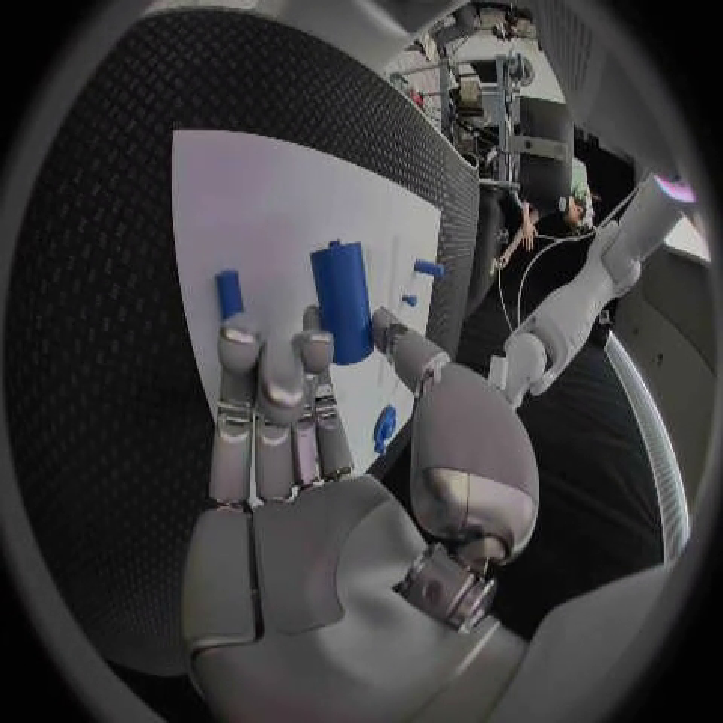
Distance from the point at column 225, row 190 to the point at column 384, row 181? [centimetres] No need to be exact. 17 centimetres
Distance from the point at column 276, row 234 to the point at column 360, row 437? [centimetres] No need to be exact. 26 centimetres
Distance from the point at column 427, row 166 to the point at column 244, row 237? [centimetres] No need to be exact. 29 centimetres
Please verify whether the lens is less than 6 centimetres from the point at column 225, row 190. no
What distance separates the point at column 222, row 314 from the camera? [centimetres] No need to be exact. 12 centimetres
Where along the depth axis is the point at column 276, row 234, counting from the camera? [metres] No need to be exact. 0.13 metres
